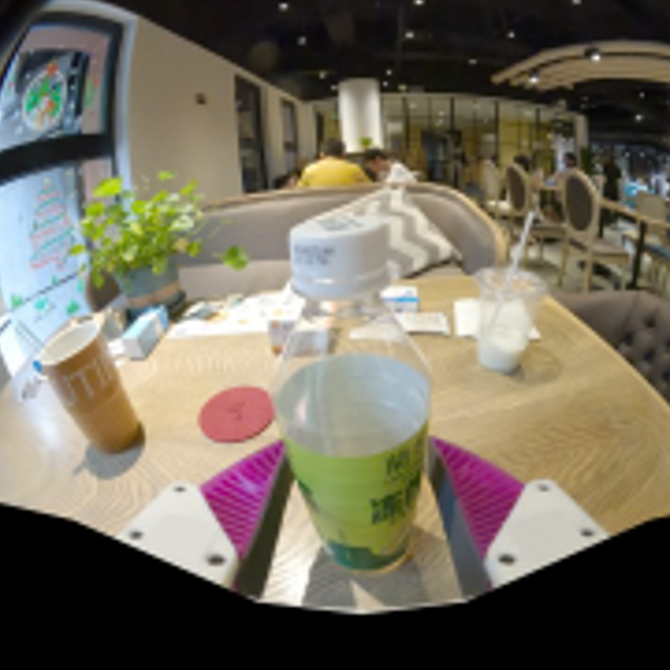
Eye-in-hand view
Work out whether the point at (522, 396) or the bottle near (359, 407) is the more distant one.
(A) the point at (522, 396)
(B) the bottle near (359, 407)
A
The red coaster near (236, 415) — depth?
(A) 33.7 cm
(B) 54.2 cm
A
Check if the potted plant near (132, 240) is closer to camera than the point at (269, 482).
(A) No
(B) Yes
A
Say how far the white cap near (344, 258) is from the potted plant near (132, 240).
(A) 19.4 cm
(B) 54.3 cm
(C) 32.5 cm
B
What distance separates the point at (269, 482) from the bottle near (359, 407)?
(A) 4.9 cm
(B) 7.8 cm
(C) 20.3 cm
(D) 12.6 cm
A
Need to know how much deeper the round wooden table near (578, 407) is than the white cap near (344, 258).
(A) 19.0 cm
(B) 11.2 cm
A
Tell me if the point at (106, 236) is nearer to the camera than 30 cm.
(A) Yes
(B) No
B
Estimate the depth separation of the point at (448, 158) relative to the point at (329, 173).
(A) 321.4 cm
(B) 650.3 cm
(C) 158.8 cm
A
